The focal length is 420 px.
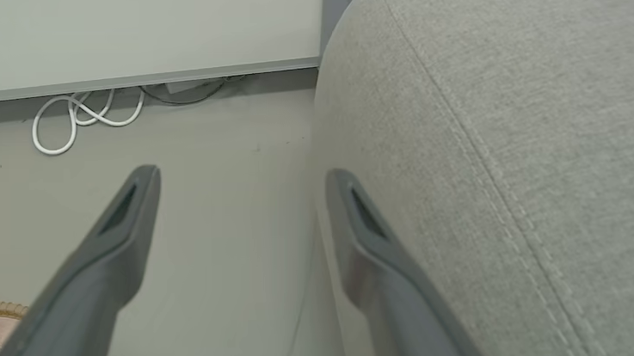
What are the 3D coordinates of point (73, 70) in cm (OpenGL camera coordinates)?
(-39.5, 17.6, -62.1)

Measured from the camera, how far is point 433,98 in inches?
9.22

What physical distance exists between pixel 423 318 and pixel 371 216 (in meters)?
0.026

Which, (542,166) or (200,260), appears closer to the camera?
(542,166)

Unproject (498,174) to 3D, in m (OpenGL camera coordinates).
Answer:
(0.075, 0.002, -0.191)

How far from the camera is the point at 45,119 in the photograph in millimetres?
684

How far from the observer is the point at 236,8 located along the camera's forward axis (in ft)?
2.006

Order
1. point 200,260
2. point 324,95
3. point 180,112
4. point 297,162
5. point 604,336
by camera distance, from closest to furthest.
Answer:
point 604,336, point 324,95, point 200,260, point 297,162, point 180,112

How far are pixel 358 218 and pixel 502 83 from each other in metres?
0.162

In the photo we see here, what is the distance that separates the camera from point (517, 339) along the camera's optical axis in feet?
0.522

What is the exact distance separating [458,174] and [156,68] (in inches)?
23.07

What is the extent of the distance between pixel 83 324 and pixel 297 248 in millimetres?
494

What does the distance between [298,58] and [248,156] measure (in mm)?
191

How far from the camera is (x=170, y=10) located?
1.930ft

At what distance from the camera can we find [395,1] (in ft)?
1.003

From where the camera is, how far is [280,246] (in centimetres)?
55.1

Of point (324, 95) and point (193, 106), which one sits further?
point (193, 106)

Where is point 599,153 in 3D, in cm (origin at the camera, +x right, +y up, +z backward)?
(10.9, 1.0, -18.0)

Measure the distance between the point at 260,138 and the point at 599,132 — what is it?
21.36 inches

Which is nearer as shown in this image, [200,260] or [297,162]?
[200,260]

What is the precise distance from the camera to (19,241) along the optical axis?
0.523m

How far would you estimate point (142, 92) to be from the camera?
73.8 centimetres

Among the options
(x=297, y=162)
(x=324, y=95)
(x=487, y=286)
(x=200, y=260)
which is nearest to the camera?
(x=487, y=286)
